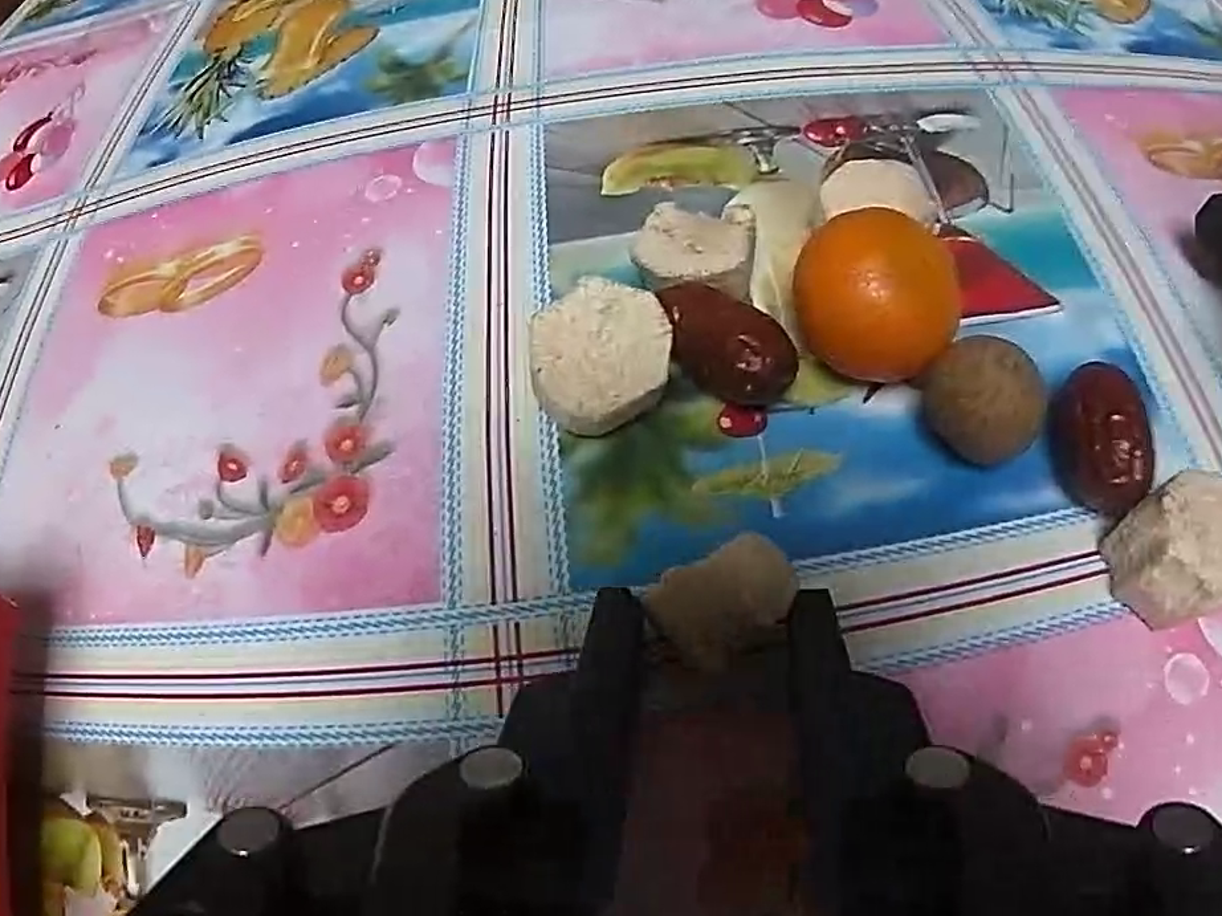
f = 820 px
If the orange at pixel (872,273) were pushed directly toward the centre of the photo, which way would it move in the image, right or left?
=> Left
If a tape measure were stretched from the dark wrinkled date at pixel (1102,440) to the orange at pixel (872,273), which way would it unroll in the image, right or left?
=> Left
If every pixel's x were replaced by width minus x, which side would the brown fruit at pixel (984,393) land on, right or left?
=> Left
